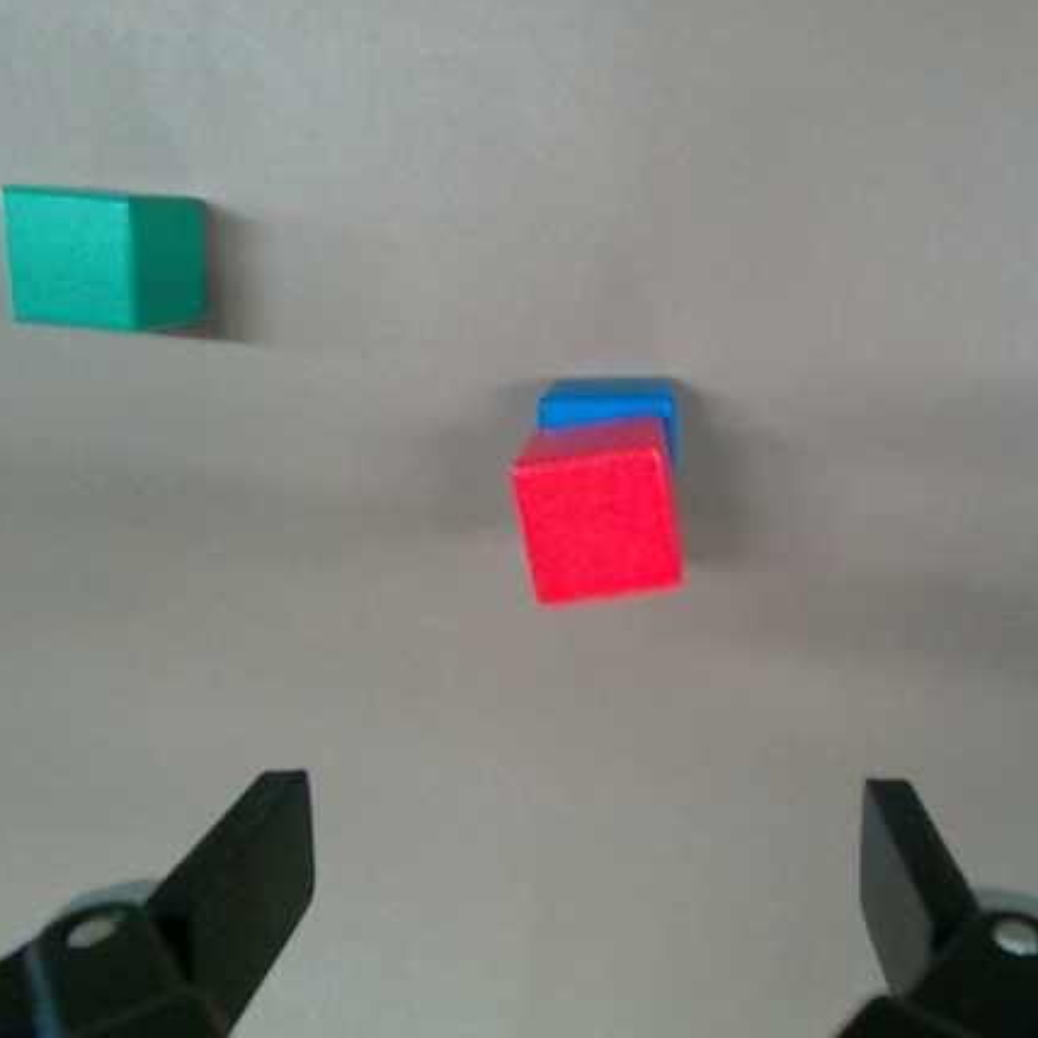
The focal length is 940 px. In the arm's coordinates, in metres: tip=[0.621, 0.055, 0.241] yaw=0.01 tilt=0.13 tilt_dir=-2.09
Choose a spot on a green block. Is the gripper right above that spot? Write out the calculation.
Green block: pixel (95, 260)
Where the gripper would land: (650, 540)
Offset right in the picture ≈ -0.202 m
Offset up in the picture ≈ 0.091 m
Picture right, in the arm's axes = (cos(yaw), sin(yaw)) = (cos(0.01), sin(0.01)) = (1.000, 0.010)
Picture up, in the arm's axes = (-sin(yaw), cos(yaw)) = (-0.010, 1.000)
Move = offset right × picture right + offset up × picture up = -0.202 × (1.000, 0.010) + 0.091 × (-0.010, 1.000) = (-0.203, 0.089) m
Goal = tip + move = (0.621, 0.055) + (-0.203, 0.089) = (0.418, 0.144) m
Distance to move = √((-0.203)² + 0.089²) = 0.222 m
Lined up (within 0.02 m)? 0.222 ≥ 0.02, so no
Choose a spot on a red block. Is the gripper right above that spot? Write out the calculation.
Red block: pixel (590, 481)
Where the gripper would land: (650, 540)
Offset right in the picture ≈ -0.019 m
Offset up in the picture ≈ 0.020 m
Picture right, in the arm's axes = (cos(yaw), sin(yaw)) = (cos(0.01), sin(0.01)) = (1.000, 0.010)
Picture up, in the arm's axes = (-sin(yaw), cos(yaw)) = (-0.010, 1.000)
Move = offset right × picture right + offset up × picture up = -0.019 × (1.000, 0.010) + 0.020 × (-0.010, 1.000) = (-0.019, 0.020) m
Goal = tip + move = (0.621, 0.055) + (-0.019, 0.020) = (0.602, 0.075) m
Distance to move = √((-0.019)² + 0.020²) = 0.028 m
Lined up (within 0.02 m)? 0.028 ≥ 0.02, so no
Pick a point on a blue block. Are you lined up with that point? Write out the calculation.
Blue block: pixel (580, 401)
Where the gripper would land: (650, 540)
Offset right in the picture ≈ -0.029 m
Offset up in the picture ≈ 0.038 m
Picture right, in the arm's axes = (cos(yaw), sin(yaw)) = (cos(0.01), sin(0.01)) = (1.000, 0.010)
Picture up, in the arm's axes = (-sin(yaw), cos(yaw)) = (-0.010, 1.000)
Move = offset right × picture right + offset up × picture up = -0.029 × (1.000, 0.010) + 0.038 × (-0.010, 1.000) = (-0.029, 0.038) m
Goal = tip + move = (0.621, 0.055) + (-0.029, 0.038) = (0.592, 0.093) m
Distance to move = √((-0.029)² + 0.038²) = 0.048 m
Lined up (within 0.02 m)? 0.048 ≥ 0.02, so no
